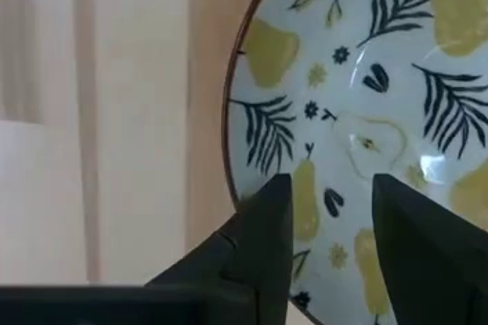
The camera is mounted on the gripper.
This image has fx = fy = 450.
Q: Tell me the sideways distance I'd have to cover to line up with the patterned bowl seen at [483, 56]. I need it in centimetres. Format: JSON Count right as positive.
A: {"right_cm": 4.8}
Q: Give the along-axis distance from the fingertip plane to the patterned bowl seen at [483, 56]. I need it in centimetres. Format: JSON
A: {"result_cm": 3.7}
